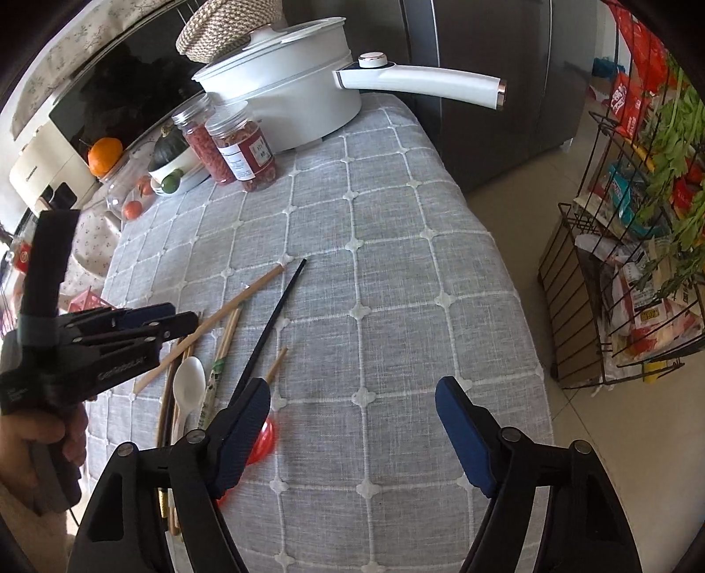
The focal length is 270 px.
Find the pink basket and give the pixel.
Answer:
(88,300)

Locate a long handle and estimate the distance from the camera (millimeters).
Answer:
(423,82), 217 millimeters

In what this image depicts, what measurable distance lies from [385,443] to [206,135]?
16.15 inches

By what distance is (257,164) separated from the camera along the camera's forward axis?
0.290 metres

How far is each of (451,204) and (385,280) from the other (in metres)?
0.110

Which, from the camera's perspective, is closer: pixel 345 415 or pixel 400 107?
pixel 345 415

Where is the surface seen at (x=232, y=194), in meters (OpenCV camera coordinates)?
(-0.176, -0.167, 0.338)

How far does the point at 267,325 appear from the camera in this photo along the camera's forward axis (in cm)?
23.4

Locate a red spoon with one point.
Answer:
(265, 437)

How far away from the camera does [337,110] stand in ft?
1.002

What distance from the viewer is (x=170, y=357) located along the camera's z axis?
24.0 centimetres

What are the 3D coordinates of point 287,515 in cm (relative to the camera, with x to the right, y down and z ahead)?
(-5.3, 16.2, 16.5)

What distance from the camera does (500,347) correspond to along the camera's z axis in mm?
186

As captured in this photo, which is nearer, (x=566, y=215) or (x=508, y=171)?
(x=566, y=215)

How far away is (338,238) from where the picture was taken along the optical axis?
26.2cm

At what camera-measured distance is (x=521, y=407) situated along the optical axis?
16.3cm

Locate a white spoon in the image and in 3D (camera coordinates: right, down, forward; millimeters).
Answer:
[190,384], at (-163, 74, 227)

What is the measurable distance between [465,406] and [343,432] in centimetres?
11.9

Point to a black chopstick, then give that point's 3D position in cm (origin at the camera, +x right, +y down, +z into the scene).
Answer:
(271, 322), at (-7.5, 1.2, 23.5)

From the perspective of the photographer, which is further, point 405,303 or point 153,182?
point 153,182

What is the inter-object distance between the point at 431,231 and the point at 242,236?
213mm

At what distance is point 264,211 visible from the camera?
11.97 inches
